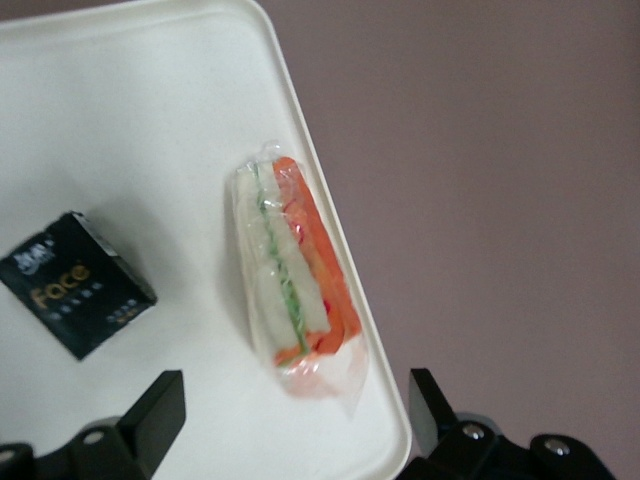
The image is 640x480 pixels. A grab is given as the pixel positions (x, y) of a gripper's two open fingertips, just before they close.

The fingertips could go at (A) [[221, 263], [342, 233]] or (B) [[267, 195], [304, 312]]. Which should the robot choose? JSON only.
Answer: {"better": "A", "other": "too_narrow"}

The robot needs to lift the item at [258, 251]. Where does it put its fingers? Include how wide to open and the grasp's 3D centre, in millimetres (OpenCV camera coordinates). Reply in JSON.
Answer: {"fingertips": [[225, 274], [342, 236]], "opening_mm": 84, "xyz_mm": [-26, 10, 263]}

